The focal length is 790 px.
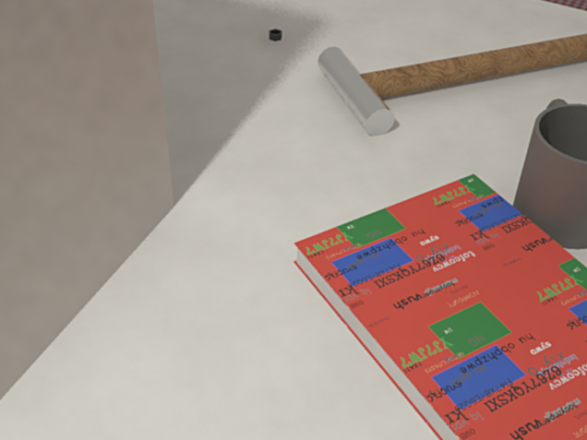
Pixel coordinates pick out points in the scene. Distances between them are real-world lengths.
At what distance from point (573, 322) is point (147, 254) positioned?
28.9 centimetres

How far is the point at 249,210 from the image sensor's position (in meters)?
0.60

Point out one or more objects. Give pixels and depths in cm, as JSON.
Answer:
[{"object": "hammer", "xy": [468, 68], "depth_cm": 72.3}, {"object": "mug", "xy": [575, 185], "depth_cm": 53.8}]

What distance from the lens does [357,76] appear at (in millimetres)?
697

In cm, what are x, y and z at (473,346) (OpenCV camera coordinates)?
(10.9, 7.7, 47.9)

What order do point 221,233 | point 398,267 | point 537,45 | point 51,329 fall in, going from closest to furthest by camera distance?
point 51,329, point 398,267, point 221,233, point 537,45

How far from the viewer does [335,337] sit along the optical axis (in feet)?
1.66

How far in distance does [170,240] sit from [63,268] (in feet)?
0.34

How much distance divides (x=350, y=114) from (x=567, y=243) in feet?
0.73

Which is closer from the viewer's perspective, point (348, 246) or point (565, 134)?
point (348, 246)

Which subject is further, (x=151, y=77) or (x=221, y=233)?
(x=221, y=233)

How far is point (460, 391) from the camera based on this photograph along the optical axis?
17.89 inches

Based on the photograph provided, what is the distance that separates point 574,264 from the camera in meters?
0.54

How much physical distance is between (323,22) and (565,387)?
19.43 inches

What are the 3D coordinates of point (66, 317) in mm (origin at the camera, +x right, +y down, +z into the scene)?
(-145, 63, 506)

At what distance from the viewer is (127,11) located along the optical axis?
46.7 centimetres

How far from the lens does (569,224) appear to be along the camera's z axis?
55.9cm

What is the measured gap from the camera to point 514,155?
658mm
